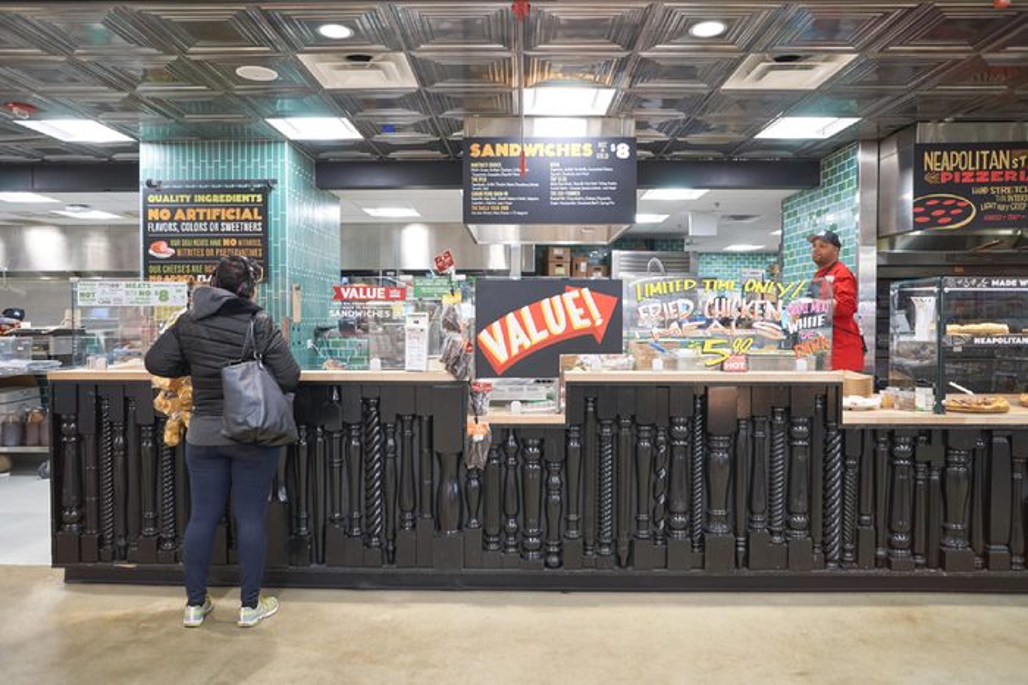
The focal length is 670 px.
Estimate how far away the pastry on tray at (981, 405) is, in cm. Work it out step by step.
Opposite edges: (943, 403), (1010, 403)
Physical size ≈ 34.1 cm
Size in pixels = 1010 - 943 = 67 px
Distance from the camera = focal length · physical size / size in pixels = 670 · 34.1 / 67 = 341.0 cm
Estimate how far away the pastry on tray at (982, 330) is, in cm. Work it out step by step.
Opposite edges: (945, 329), (1009, 329)
Physical size ≈ 33.6 cm
Size in pixels = 1009 - 945 = 64 px
Distance from the camera = focal length · physical size / size in pixels = 670 · 33.6 / 64 = 351.8 cm
